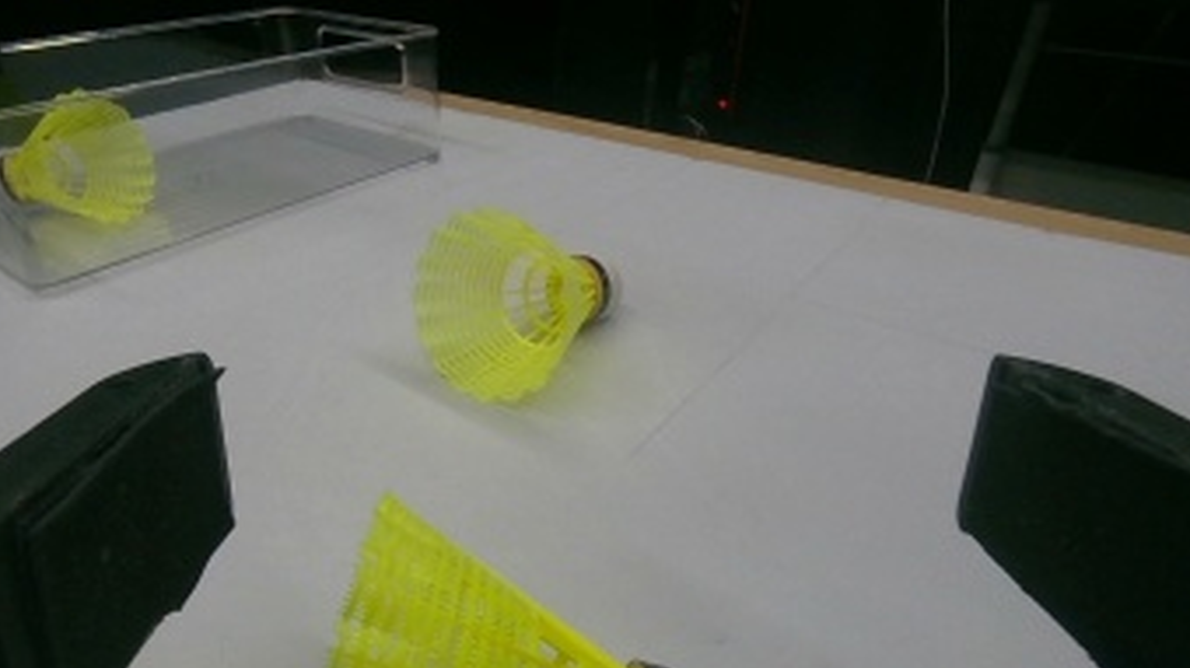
Measured across, the yellow plastic shuttlecock at (509, 295) comes to 6.0 centimeters.
Seen from the camera, the yellow plastic shuttlecock at (509, 295) lies at a depth of 29.8 centimeters.
